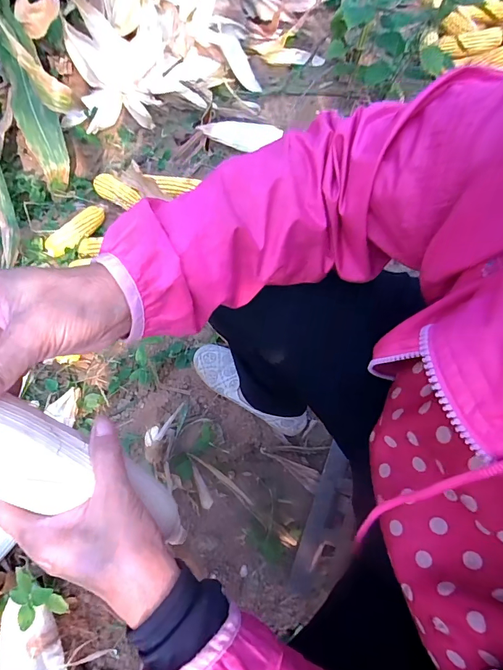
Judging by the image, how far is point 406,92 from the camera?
1.209 meters

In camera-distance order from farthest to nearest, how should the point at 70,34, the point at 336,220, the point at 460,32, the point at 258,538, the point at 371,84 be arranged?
the point at 460,32 → the point at 371,84 → the point at 70,34 → the point at 258,538 → the point at 336,220

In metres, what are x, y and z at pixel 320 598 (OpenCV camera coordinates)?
(0.109, 0.436, 0.624)

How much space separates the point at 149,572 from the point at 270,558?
44.9cm

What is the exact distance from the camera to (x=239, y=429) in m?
0.711

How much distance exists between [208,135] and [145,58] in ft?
0.997

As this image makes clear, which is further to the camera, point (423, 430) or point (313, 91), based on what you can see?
point (313, 91)

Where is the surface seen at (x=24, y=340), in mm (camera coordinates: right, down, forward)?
(-124, 4, 200)

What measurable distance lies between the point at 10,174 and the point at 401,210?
105.3 cm

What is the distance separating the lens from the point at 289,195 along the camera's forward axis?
0.290 metres

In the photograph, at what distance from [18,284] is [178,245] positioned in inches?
3.83

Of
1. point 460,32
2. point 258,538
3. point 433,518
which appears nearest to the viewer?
point 433,518

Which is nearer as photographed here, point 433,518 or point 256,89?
point 433,518

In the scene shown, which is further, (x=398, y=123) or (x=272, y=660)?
(x=398, y=123)

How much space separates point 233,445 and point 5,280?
1.780 ft

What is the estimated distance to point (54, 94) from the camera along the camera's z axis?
82.4 cm

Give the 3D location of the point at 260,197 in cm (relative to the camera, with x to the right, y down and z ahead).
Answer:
(0.4, -9.2, 28.2)

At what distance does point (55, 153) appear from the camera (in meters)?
0.900

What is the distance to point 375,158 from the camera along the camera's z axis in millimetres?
280

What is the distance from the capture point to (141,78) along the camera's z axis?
108.5 centimetres

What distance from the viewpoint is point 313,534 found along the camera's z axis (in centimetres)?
62.5

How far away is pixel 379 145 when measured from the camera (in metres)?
0.282

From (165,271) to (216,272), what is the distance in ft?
0.128
